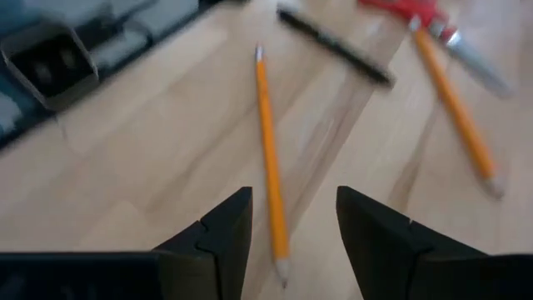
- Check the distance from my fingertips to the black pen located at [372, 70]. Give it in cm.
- Around 15 cm
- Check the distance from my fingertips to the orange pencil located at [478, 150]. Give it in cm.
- Around 14 cm
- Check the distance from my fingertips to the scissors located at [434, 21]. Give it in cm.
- Around 26 cm
